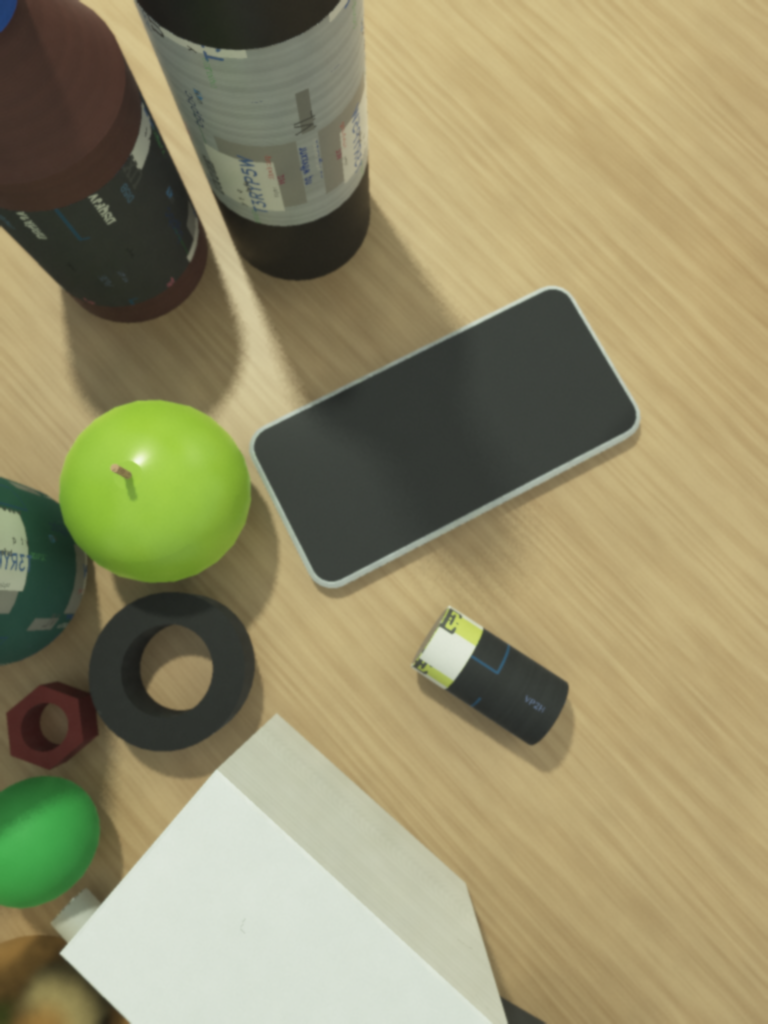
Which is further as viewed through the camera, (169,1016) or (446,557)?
(446,557)

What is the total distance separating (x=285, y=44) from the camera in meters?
0.165

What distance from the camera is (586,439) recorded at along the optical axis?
25.9 centimetres

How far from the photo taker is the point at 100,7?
11.66 inches

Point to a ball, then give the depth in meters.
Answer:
[44, 839], 0.211 meters

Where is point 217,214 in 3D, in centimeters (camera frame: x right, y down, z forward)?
(-6.9, -12.4, 28.2)

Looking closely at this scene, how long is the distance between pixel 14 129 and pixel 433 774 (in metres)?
0.239

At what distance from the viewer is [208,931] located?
0.509 ft

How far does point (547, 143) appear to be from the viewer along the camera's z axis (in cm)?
28.6

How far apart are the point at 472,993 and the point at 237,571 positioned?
0.156m

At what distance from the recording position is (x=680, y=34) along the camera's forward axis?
0.965 feet

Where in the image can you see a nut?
(32, 735)

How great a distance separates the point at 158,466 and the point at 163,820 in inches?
5.23

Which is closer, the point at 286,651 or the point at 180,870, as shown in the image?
the point at 180,870

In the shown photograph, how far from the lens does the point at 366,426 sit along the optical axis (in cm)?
26.0

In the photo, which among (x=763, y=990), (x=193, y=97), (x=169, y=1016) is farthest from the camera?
(x=763, y=990)

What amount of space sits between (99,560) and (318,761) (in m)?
0.101

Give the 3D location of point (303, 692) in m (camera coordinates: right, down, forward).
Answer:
(-0.030, 0.068, 0.253)

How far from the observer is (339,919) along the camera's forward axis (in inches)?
6.12
